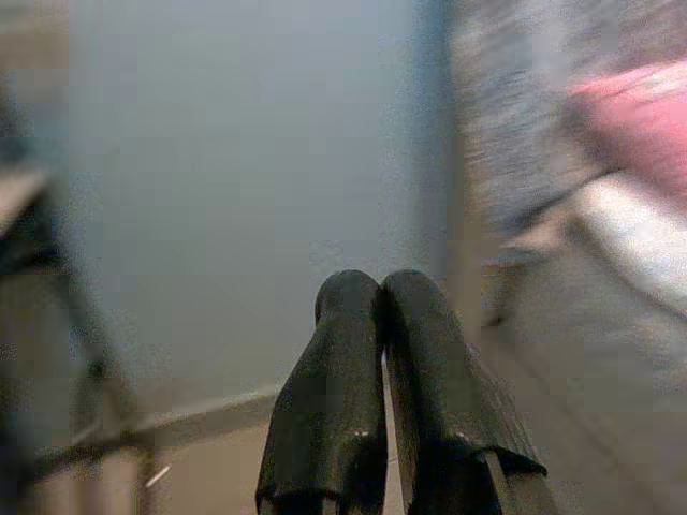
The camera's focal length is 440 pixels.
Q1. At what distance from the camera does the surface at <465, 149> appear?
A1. 69 cm

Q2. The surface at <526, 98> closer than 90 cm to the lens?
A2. yes

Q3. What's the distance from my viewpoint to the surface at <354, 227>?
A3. 87 cm

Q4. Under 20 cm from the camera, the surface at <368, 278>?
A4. yes

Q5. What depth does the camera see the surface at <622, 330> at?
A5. 57 cm

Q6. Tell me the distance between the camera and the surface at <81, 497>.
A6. 83 cm

